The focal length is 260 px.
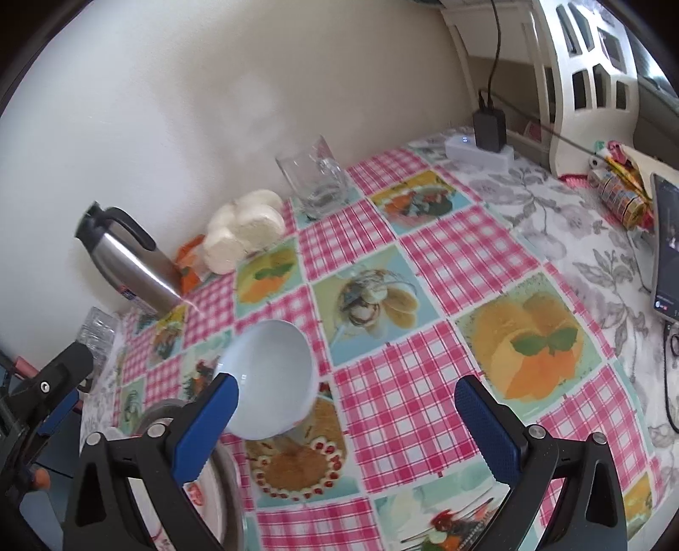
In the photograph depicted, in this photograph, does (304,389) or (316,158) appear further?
(316,158)

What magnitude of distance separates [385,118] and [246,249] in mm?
386

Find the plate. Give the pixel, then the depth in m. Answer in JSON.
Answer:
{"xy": [212, 500], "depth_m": 0.172}

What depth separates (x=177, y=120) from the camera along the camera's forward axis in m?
0.335

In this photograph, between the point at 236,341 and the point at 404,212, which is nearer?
the point at 236,341

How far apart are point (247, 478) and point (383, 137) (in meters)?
0.622

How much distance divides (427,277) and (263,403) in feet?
0.687

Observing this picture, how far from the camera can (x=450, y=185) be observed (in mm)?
336

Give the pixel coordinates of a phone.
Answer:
[666, 250]

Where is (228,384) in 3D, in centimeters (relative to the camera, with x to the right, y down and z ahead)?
(-4.9, 3.6, 9.9)

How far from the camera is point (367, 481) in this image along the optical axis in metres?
0.179

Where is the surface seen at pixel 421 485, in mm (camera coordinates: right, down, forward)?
(61, 149, 162)

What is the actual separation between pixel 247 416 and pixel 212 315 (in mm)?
217

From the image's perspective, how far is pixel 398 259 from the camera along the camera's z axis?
0.971 ft

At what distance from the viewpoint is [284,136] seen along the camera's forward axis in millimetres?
434

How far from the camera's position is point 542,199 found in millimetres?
260

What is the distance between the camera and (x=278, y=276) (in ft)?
1.178

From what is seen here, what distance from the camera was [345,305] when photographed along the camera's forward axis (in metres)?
0.289

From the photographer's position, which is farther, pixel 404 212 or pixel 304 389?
pixel 404 212
